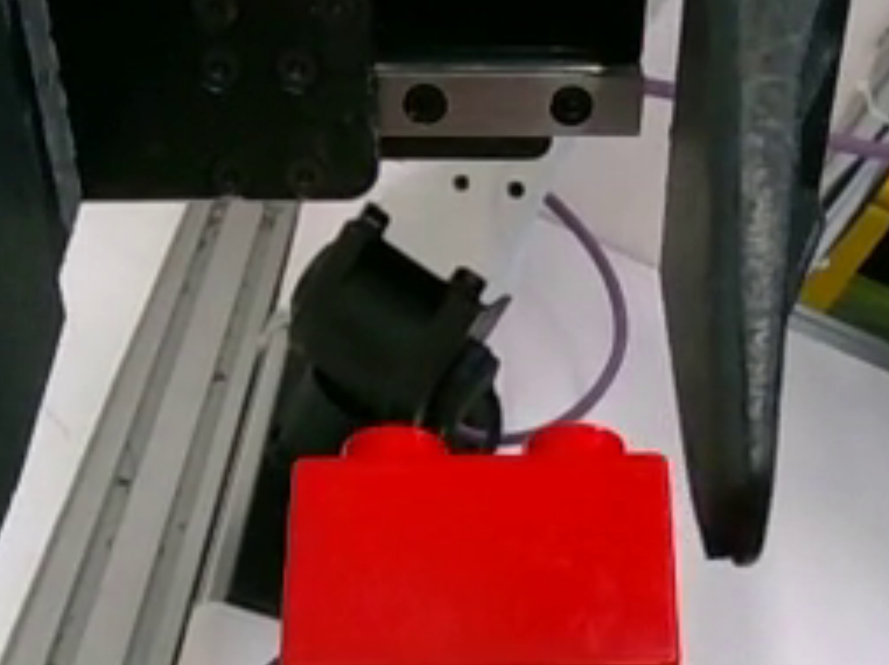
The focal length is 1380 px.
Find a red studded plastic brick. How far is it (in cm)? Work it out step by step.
Pixel: (435, 561)
Endpoints: (290, 553), (671, 546)
Size in the image = sqrt((671 - 290)^2 + (553 - 546)^2) = 381 px
Real size ≈ 3.2 cm
Depth = focal length * real size / size in the image = 1380 * 3.2 / 381 = 11.6 cm
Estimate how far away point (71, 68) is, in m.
0.171
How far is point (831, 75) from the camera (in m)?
0.137
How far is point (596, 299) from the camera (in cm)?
88.5
